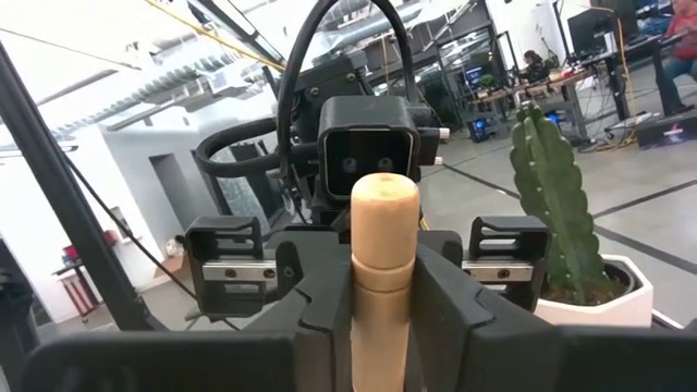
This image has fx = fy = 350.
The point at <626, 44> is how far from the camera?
Around 366 cm
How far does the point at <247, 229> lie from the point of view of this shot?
Around 19 cm
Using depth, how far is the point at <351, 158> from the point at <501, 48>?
Around 608 cm
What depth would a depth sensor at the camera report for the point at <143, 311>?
Around 56 cm
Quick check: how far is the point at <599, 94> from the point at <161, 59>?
Around 552 cm
